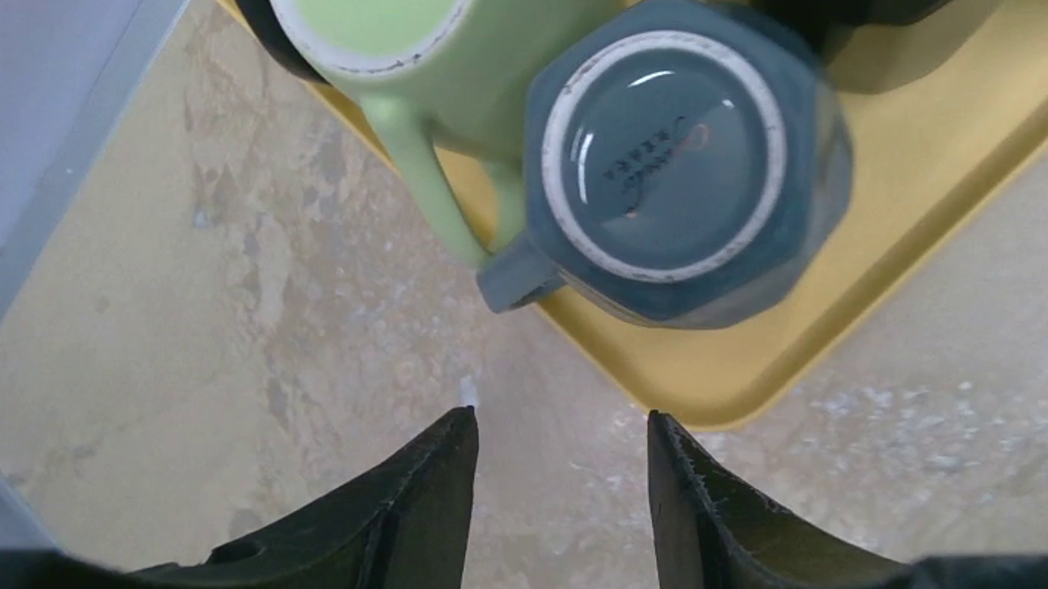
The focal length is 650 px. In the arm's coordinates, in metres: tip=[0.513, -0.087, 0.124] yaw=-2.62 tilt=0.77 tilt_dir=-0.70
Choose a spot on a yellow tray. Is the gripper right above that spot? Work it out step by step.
Yellow tray: pixel (950, 131)
Where the gripper would land: (655, 350)
Gap right in the image ≈ 0.095 m
Gap up in the image ≈ 0.078 m
Image right, in the arm's axes = (cos(yaw), sin(yaw)) = (cos(-2.62), sin(-2.62)) = (-0.867, -0.498)
Image up, in the arm's axes = (-sin(yaw), cos(yaw)) = (0.498, -0.867)
Move = gap right × image right + gap up × image up = 0.095 × (-0.867, -0.498) + 0.078 × (0.498, -0.867) = (-0.044, -0.115) m
Target = tip + move = (0.513, -0.087) + (-0.044, -0.115) = (0.469, -0.202) m
Length of the move = √((-0.044)² + (-0.115)²) = 0.123 m
Lined up (within 0.02 m)? 0.123 ≥ 0.02, so no
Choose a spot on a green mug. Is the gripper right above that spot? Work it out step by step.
Green mug: pixel (428, 29)
Where the gripper would land: (655, 350)
Gap right in the image ≈ -0.030 m
Gap up in the image ≈ 0.088 m
Image right, in the arm's axes = (cos(yaw), sin(yaw)) = (cos(-2.62), sin(-2.62)) = (-0.867, -0.498)
Image up, in the arm's axes = (-sin(yaw), cos(yaw)) = (0.498, -0.867)
Move = gap right × image right + gap up × image up = -0.030 × (-0.867, -0.498) + 0.088 × (0.498, -0.867) = (0.070, -0.061) m
Target = tip + move = (0.513, -0.087) + (0.070, -0.061) = (0.583, -0.148) m
Length of the move = √(0.070² + (-0.061)²) = 0.093 m
Lined up (within 0.02 m)? 0.093 ≥ 0.02, so no
